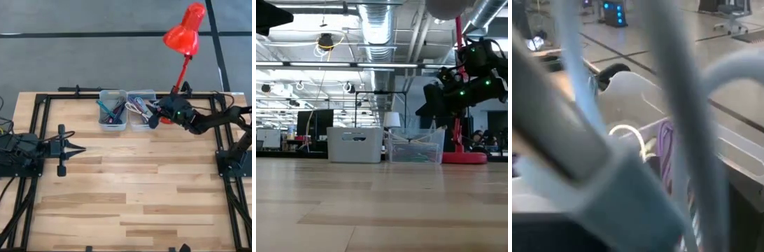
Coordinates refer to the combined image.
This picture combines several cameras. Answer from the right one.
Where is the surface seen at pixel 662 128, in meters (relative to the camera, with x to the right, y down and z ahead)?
(0.024, 0.002, 0.219)

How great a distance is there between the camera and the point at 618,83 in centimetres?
32.6

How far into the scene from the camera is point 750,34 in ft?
12.704

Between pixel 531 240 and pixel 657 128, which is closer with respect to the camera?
pixel 531 240

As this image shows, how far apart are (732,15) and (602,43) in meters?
2.568

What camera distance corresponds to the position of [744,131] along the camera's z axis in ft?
5.560

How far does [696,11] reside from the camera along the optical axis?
16.841 ft

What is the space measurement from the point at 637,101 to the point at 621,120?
41 millimetres

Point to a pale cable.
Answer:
[700, 140]

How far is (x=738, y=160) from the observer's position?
0.197 meters

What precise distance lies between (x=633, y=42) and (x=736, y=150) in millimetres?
3794

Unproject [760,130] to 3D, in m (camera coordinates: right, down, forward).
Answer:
(0.957, 0.035, 1.692)

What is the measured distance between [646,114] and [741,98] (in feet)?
6.887

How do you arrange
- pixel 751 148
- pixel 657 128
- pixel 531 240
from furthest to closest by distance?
pixel 657 128 > pixel 751 148 > pixel 531 240

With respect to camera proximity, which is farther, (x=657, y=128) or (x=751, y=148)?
(x=657, y=128)

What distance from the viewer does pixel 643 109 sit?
32.1cm

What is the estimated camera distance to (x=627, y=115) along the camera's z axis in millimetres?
342

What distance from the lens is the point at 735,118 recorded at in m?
1.854
